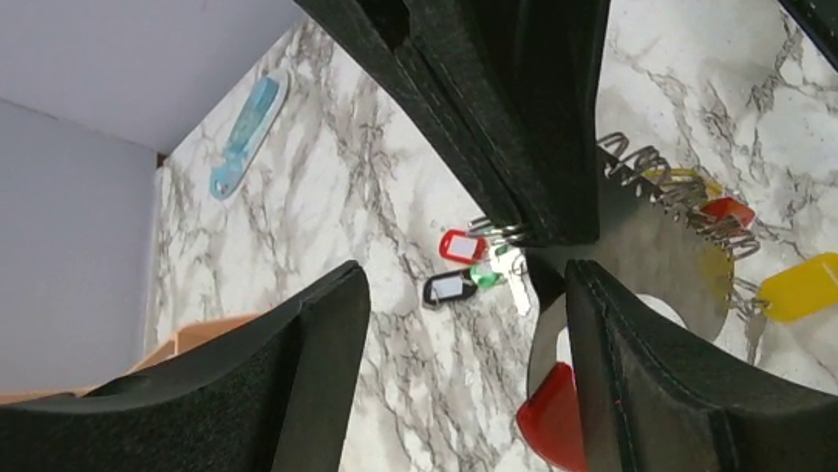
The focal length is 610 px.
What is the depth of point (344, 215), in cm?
53.4
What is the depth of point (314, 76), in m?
0.646
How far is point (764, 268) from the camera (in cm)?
30.2
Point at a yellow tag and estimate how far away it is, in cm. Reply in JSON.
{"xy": [824, 280], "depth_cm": 28.1}
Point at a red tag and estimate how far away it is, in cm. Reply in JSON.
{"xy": [456, 246], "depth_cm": 43.4}
